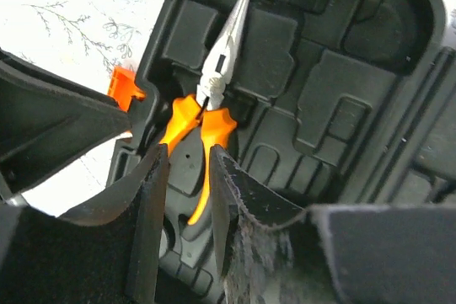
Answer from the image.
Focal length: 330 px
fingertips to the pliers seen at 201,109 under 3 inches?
Yes.
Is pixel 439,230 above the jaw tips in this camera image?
No.
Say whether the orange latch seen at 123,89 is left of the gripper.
Yes.
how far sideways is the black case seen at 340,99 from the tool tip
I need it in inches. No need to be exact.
Right 3 inches.
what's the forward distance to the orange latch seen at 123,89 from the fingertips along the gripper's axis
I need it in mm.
90 millimetres.
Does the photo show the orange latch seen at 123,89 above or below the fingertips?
Above.
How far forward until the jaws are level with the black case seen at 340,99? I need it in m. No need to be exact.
0.04 metres.
